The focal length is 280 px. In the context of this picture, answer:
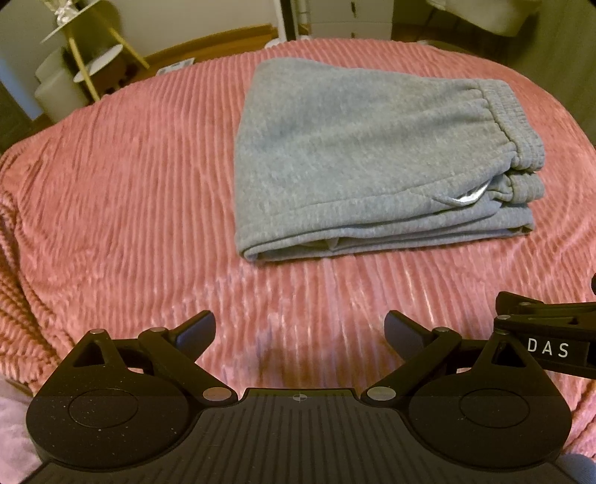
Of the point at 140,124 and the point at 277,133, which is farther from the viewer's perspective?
the point at 140,124

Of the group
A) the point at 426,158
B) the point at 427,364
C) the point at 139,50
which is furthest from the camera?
the point at 139,50

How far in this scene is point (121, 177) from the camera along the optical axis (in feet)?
1.124

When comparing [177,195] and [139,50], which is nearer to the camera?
[177,195]

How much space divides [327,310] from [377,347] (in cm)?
5.6

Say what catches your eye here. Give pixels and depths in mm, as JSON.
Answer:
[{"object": "pink ribbed blanket", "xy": [130, 194], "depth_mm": 328}]

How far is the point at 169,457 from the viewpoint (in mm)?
39

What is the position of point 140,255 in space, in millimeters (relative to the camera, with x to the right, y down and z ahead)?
(-180, 8, 284)

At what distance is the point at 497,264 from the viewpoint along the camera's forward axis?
0.242m

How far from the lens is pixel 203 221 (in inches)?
11.61

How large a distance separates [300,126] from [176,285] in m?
0.212

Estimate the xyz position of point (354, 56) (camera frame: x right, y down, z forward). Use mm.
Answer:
(95, -326, 387)

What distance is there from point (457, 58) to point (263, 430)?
62.0 cm

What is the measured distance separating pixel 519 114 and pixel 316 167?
26.1 cm

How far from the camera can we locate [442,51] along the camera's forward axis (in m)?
0.398

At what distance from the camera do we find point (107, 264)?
283mm

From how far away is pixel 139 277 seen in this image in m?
0.273

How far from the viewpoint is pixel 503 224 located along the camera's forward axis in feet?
0.775
